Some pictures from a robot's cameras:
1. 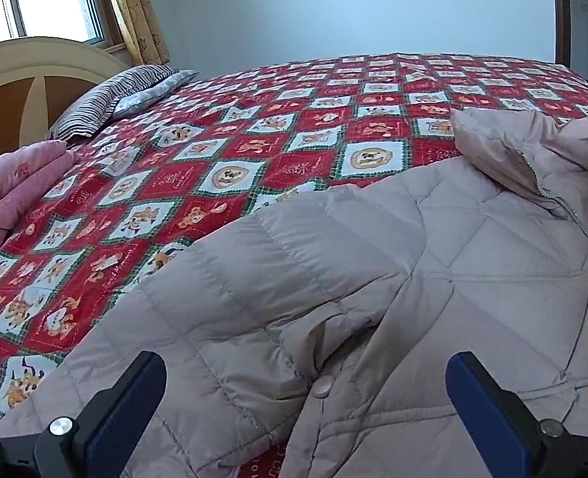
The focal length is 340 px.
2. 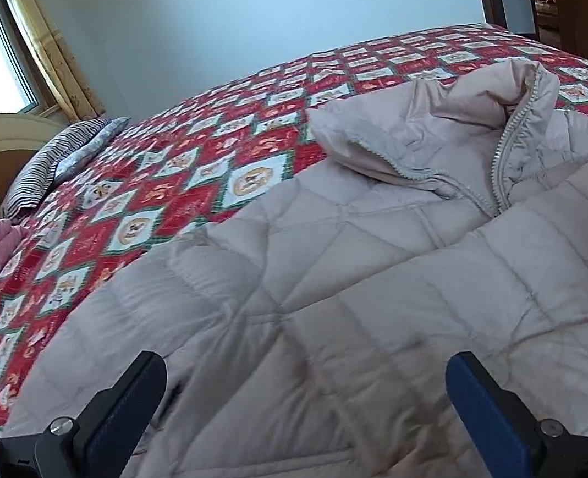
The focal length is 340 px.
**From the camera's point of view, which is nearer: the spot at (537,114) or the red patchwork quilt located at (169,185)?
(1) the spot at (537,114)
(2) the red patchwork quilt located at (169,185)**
1

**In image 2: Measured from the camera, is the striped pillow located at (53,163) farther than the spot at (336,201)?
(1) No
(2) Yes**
2

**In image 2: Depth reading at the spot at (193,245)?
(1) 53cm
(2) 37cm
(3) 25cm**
3

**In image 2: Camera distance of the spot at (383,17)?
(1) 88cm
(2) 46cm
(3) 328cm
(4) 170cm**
4

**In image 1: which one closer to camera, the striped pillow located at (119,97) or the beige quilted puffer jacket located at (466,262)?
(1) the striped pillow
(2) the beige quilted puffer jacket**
2

